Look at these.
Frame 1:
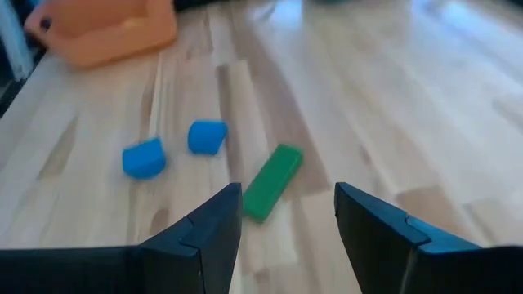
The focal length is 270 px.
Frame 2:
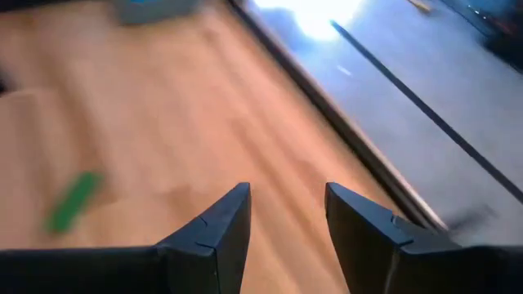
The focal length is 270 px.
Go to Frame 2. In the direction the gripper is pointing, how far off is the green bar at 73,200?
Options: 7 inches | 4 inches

7 inches

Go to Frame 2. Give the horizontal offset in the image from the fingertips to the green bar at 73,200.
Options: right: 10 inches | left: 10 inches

left: 10 inches

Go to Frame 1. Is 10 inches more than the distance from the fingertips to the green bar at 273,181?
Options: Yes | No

Yes

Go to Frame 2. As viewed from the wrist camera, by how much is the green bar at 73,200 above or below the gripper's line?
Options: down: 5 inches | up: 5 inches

down: 5 inches

